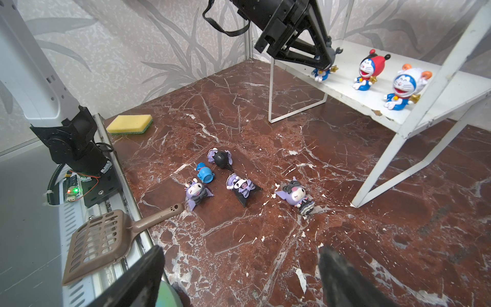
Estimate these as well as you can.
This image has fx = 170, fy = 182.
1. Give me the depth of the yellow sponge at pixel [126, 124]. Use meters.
The distance between the lens and the yellow sponge at pixel [126, 124] is 0.529 m.
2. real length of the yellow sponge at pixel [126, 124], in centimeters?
Along its longest axis, the yellow sponge at pixel [126, 124] measures 12.8 cm.
